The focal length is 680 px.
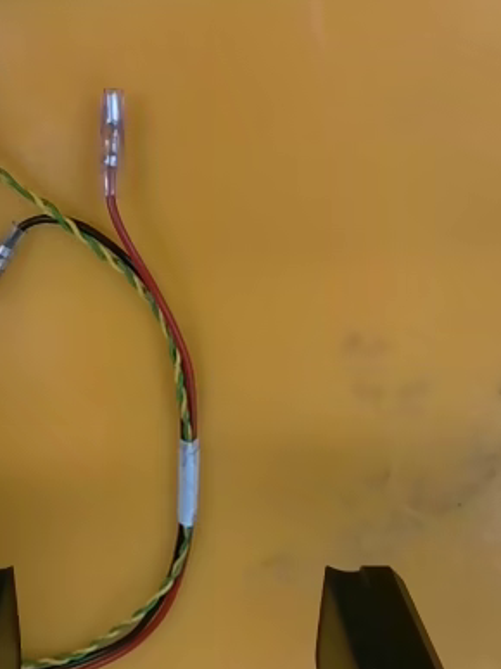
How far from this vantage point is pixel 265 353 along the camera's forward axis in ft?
0.54

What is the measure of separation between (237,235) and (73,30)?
0.189ft

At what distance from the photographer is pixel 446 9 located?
140 mm

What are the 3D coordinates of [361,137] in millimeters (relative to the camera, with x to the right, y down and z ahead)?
(24, -43, 148)

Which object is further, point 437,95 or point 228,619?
point 228,619

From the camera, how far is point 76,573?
0.605 ft

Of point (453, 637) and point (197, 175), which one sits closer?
point (197, 175)

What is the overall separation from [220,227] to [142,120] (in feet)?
0.10

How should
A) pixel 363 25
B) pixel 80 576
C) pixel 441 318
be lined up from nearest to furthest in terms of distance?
pixel 363 25 → pixel 441 318 → pixel 80 576

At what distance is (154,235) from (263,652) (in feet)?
0.39

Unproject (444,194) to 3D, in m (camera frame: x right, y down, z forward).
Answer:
(0.043, -0.031, 0.154)

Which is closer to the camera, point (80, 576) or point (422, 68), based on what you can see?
point (422, 68)

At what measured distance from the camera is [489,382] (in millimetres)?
170

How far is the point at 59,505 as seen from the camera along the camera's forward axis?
0.18 m

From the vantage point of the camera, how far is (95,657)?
0.19 m

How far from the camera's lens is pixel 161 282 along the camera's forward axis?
0.16 meters

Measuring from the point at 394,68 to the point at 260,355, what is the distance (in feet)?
0.23

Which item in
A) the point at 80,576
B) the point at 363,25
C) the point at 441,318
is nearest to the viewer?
the point at 363,25

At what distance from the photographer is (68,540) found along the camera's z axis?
18.1 centimetres

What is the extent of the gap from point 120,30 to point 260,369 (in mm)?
84

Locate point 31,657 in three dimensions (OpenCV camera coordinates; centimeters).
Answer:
(-6.1, 9.0, 19.4)

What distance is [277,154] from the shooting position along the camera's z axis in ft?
0.49

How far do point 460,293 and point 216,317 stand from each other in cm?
5.6
